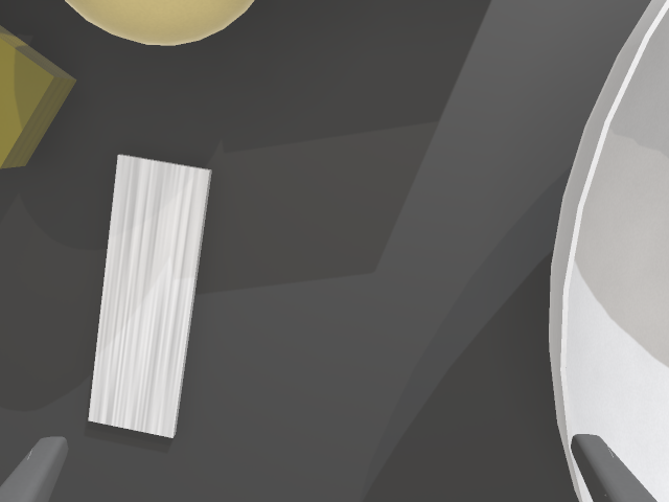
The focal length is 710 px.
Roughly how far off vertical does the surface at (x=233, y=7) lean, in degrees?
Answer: 8°
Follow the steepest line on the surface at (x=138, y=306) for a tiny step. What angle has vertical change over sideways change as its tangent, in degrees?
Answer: 0°
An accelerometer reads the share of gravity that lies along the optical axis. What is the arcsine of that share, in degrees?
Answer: 79°
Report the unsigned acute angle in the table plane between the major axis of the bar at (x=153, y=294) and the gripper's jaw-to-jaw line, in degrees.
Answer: 80°
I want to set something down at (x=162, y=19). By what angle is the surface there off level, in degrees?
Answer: 63°
